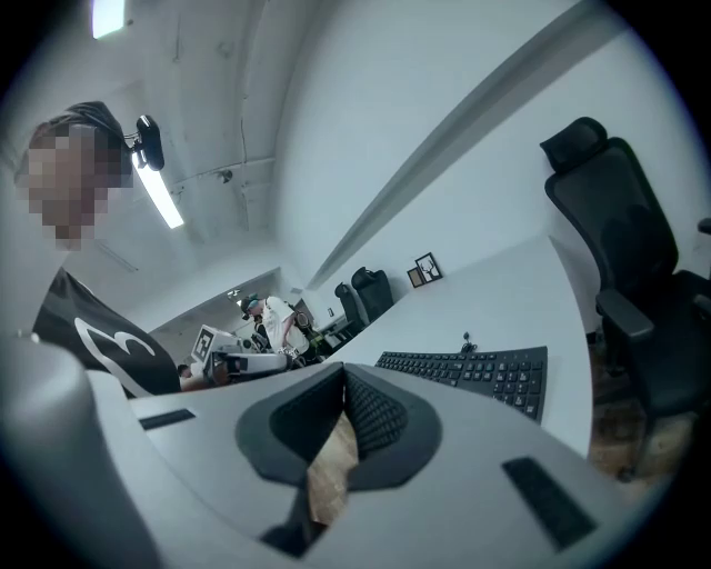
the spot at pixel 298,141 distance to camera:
1.37 m
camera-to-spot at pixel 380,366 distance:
0.47 m
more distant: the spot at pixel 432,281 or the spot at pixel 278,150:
The spot at pixel 278,150
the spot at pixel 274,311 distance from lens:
1.53 m
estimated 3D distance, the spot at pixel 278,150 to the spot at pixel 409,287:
2.23 m
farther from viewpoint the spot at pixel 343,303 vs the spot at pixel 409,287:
The spot at pixel 343,303
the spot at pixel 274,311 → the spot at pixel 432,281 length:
1.42 m
